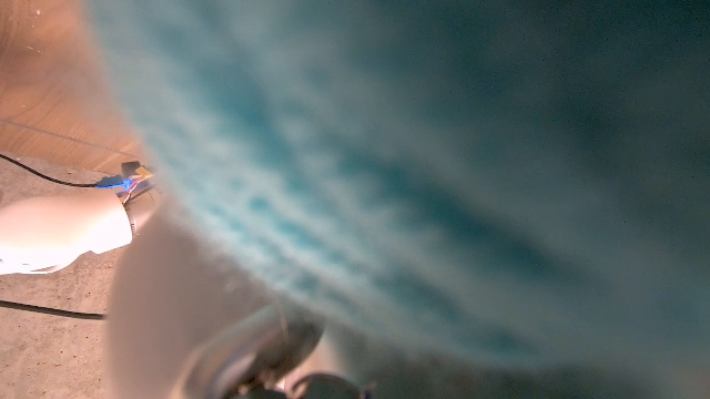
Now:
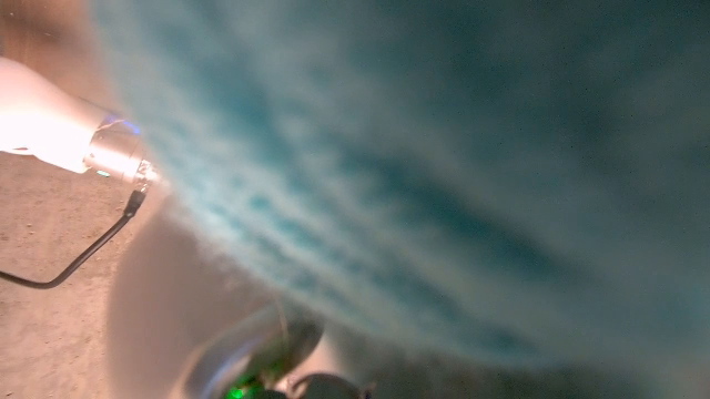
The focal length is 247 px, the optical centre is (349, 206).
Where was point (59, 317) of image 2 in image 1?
out of view
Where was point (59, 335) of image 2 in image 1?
out of view
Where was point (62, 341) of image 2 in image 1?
out of view
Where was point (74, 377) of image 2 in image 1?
out of view
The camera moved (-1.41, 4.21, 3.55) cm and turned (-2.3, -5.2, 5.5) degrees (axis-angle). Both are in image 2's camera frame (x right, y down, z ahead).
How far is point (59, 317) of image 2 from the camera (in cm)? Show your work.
Match in image 1: out of view, so can't triangulate
Estimated depth ≈ 67.3 cm
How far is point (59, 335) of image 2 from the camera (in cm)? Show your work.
Match in image 1: out of view, so can't triangulate
Estimated depth ≈ 66.7 cm
